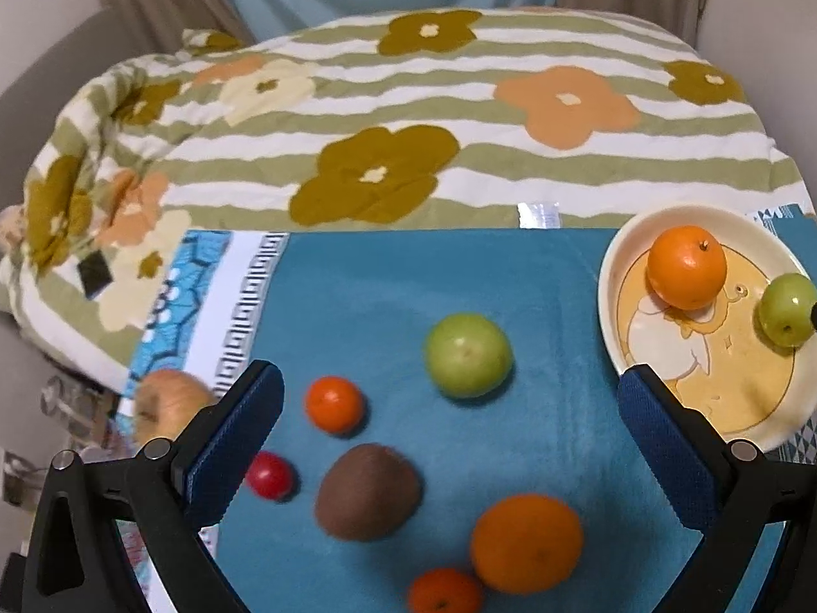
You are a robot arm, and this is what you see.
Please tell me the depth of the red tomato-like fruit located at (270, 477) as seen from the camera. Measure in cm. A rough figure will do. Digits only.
19
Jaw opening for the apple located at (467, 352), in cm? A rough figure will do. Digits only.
5
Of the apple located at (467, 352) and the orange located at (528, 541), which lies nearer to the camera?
orange
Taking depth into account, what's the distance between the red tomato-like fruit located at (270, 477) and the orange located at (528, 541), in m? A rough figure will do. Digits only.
0.15
